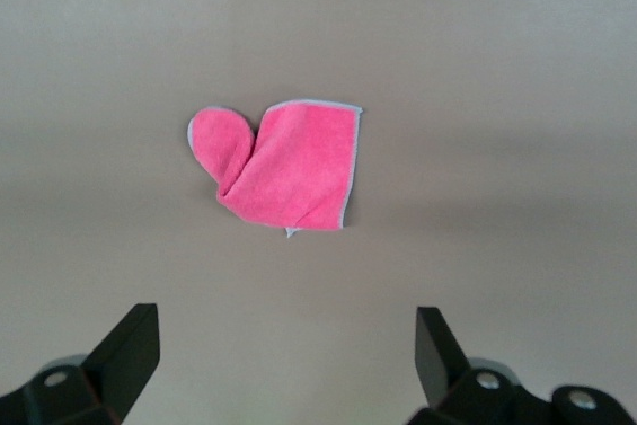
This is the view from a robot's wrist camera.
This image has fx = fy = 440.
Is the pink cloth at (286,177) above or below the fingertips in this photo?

above

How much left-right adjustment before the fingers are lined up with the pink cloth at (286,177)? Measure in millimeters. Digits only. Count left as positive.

+24

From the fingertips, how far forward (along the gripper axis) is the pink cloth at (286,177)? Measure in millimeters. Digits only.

336

